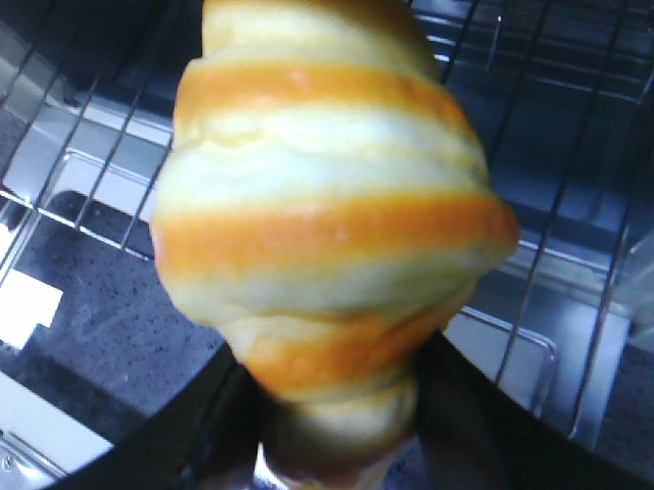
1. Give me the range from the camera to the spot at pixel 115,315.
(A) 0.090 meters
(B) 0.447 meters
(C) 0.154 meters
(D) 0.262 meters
(D) 0.262 meters
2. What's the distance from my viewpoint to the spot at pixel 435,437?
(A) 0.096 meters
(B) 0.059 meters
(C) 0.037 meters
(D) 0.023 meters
(A) 0.096 meters
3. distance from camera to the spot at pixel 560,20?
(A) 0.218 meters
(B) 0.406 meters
(A) 0.218 meters
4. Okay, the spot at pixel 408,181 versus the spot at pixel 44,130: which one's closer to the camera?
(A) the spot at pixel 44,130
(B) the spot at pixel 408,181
(B) the spot at pixel 408,181
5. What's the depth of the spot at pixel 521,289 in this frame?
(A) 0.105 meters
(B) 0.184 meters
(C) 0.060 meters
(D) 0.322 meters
(B) 0.184 meters
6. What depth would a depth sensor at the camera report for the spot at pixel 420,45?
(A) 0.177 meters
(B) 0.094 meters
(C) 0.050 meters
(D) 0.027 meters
(B) 0.094 meters
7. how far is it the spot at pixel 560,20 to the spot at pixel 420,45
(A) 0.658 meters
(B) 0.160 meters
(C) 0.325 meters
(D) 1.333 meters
(B) 0.160 meters
